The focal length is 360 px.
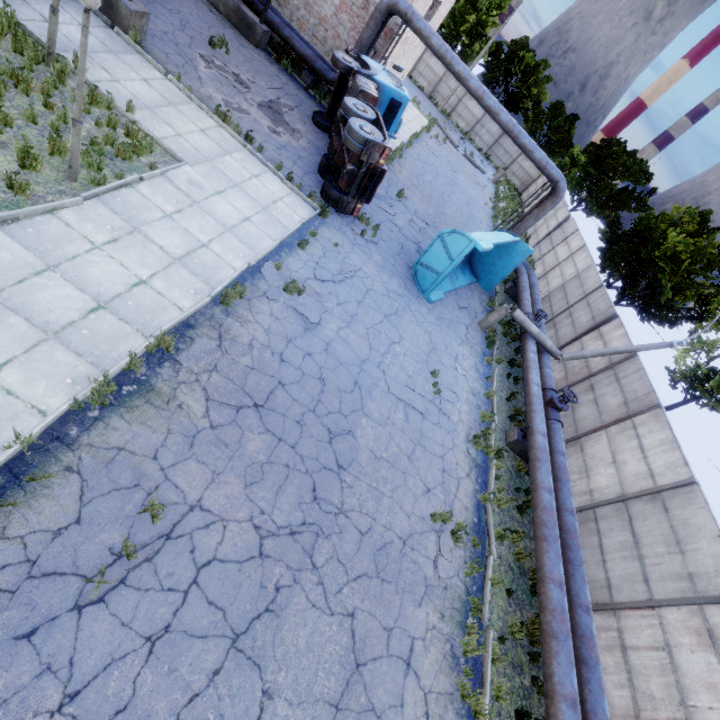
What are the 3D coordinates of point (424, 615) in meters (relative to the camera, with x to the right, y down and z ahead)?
(1.28, 5.05, 7.11)

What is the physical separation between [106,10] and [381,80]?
384 inches

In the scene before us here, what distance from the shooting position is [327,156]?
46.1 ft

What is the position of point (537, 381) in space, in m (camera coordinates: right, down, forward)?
(6.48, 0.80, 13.16)

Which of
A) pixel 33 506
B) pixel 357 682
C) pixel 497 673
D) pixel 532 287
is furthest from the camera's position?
pixel 532 287

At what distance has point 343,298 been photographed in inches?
431

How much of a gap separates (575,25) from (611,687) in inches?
4591

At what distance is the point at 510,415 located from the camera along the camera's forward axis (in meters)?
13.1

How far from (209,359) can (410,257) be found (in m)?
10.5

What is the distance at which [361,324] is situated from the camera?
10805 mm

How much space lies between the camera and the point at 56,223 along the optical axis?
6.78 metres

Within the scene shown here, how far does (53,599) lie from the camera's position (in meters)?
4.30

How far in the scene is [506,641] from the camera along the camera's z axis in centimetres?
796

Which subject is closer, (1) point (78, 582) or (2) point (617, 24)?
(1) point (78, 582)

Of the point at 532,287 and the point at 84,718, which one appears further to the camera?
the point at 532,287

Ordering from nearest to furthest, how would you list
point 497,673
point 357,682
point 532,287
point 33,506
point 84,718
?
1. point 84,718
2. point 33,506
3. point 357,682
4. point 497,673
5. point 532,287

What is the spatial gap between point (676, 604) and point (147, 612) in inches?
438

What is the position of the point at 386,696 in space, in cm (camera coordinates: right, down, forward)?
(44, 556, 594)

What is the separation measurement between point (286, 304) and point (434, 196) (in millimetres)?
16441

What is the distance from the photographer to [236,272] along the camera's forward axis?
866 cm

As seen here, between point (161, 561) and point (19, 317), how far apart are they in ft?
14.3

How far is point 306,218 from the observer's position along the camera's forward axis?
38.5 ft

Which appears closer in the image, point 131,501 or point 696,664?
point 131,501
